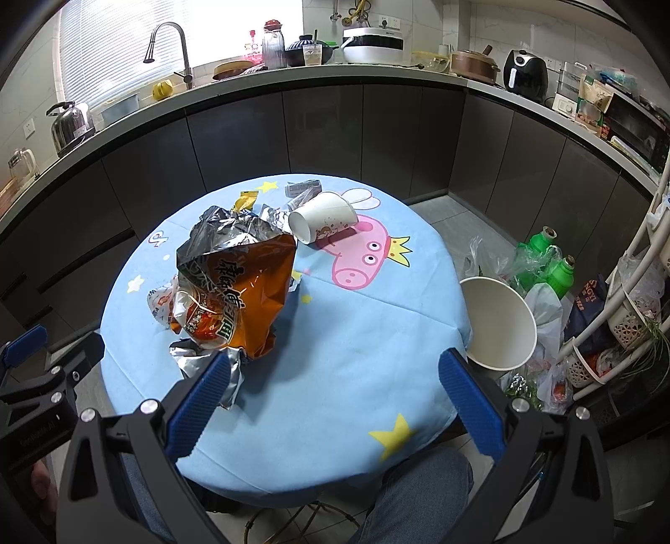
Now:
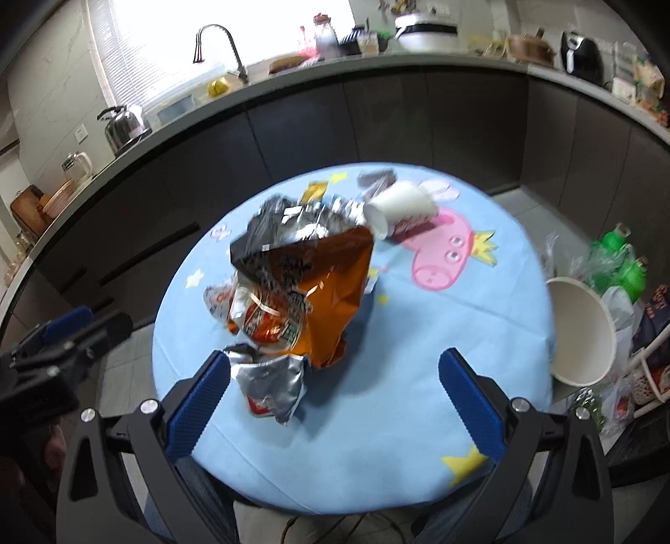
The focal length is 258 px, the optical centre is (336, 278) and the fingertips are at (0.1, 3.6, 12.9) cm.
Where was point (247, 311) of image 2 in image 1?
[187, 312]
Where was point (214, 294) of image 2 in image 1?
[156, 297]
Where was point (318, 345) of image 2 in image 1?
[250, 338]
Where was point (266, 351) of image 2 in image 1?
[206, 347]
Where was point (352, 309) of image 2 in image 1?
[278, 306]
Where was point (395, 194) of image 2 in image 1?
[319, 204]
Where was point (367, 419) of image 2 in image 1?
[298, 402]
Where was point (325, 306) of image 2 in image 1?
[255, 304]
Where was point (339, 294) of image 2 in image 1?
[266, 293]
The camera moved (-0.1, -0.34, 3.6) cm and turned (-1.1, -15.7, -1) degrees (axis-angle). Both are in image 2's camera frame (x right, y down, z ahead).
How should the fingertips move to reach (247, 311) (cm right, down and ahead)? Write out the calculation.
Same point in image 1: (187, 312)
Lens distortion: too large to triangulate
Depth by eye ≈ 23.7 cm
Right of the camera ≈ -8.6 cm
Down from the camera ≈ 3.2 cm
Offset = (right, down, depth) − fingertips = (-8.6, 3.2, 23.7) − (0.1, 3.6, 12.9) = (-8.7, -0.4, 10.8) cm
Would the fingertips close on that exact spot? no
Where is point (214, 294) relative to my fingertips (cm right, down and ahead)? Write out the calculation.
Same point in image 1: (156, 297)
Lens distortion: too large to triangulate
Depth by eye ≈ 28.0 cm
Right of the camera ≈ -14.4 cm
Down from the camera ≈ 1.9 cm
Offset = (right, down, depth) − fingertips = (-14.4, 1.9, 28.0) − (0.1, 3.6, 12.9) = (-14.5, -1.7, 15.1) cm
Would the fingertips close on that exact spot? no
